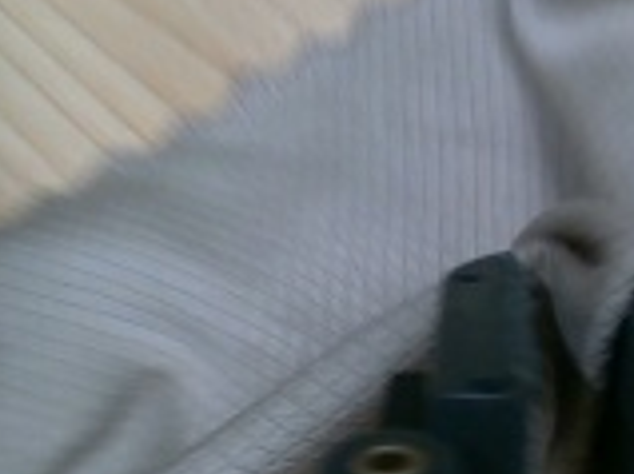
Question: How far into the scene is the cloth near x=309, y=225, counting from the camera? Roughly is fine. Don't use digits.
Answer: Sixteen centimetres.

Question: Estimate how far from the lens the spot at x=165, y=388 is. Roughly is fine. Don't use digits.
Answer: Fifteen centimetres.

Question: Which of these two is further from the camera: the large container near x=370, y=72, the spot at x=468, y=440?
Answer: Not in view.

